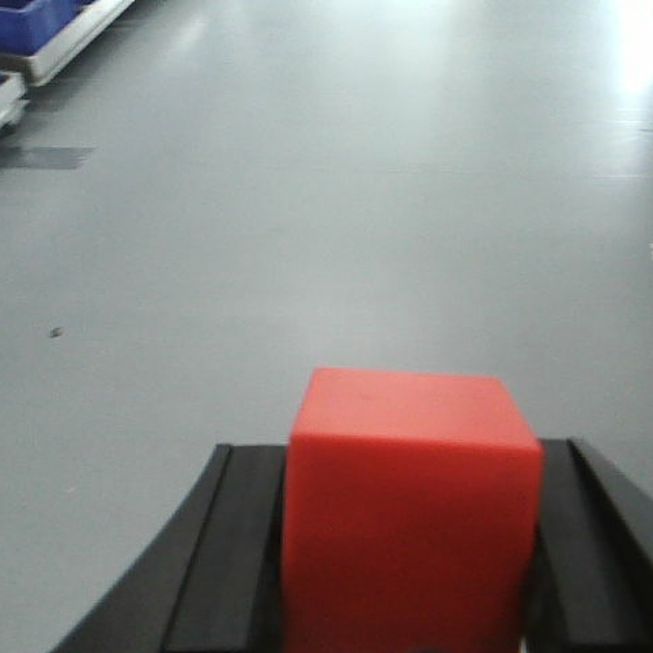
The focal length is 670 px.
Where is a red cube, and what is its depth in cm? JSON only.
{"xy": [414, 475], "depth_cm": 9.9}
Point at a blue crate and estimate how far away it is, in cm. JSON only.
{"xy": [21, 26], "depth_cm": 217.5}
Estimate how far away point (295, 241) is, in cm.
176.9
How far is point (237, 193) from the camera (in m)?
1.947
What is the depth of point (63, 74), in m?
2.633
